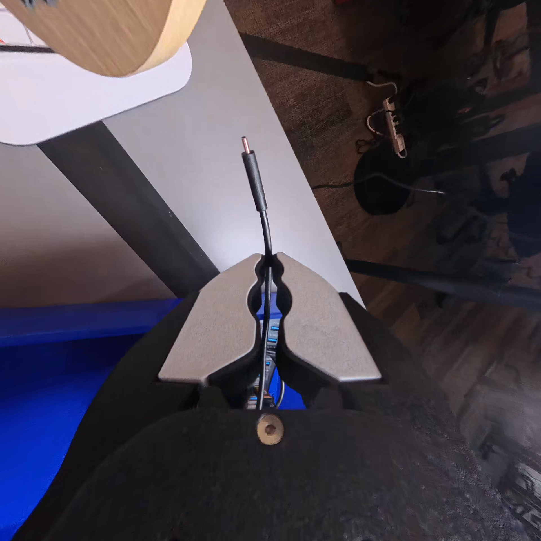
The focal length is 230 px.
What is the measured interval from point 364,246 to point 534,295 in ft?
3.83

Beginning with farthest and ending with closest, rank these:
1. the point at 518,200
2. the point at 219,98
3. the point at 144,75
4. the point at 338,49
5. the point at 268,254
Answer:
the point at 518,200 > the point at 338,49 > the point at 219,98 > the point at 144,75 > the point at 268,254

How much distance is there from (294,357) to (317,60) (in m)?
1.41

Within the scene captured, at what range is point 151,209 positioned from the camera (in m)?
0.20

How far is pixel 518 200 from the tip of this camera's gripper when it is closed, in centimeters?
184.8

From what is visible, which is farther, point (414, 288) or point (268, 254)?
point (414, 288)

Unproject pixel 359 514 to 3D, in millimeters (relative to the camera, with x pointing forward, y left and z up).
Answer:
(39, -15, -42)

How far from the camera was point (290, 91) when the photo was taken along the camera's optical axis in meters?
1.01

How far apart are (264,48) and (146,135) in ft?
3.60

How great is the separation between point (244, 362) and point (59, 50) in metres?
0.10

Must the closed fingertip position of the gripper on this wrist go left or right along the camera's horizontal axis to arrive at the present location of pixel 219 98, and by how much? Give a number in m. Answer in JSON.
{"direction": "left", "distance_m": 0.048}

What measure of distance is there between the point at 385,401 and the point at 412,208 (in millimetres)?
1733

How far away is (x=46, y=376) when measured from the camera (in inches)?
7.32

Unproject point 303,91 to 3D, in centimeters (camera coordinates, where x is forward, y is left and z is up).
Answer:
(103.7, -15.3, 81.8)

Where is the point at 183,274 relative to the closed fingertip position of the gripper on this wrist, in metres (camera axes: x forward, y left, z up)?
(0.079, 0.085, -0.012)

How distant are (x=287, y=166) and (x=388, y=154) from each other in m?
1.29

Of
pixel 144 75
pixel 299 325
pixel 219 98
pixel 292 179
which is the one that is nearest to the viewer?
pixel 299 325

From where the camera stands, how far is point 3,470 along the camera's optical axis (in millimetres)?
182

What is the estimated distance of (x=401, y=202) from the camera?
4.386 feet

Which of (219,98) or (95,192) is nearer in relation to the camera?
(95,192)

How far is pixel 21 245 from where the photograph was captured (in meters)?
0.17

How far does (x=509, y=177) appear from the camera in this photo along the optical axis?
133.3cm

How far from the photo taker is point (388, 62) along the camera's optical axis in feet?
3.99

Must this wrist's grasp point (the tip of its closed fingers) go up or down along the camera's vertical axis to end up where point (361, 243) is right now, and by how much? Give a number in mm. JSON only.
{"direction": "up", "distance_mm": 148}

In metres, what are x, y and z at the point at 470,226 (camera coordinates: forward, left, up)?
(1.738, -1.528, 0.335)

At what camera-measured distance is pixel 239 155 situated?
9.03 inches

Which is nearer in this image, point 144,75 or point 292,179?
point 144,75
